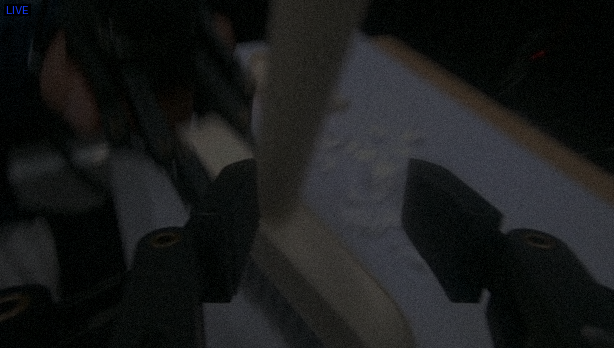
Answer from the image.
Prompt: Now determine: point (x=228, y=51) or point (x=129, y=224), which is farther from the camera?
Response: Point (x=129, y=224).

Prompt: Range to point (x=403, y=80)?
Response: 533 millimetres.

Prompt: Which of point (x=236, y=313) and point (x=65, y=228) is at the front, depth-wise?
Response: Point (x=236, y=313).

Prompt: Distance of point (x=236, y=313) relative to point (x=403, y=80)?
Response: 452 millimetres.

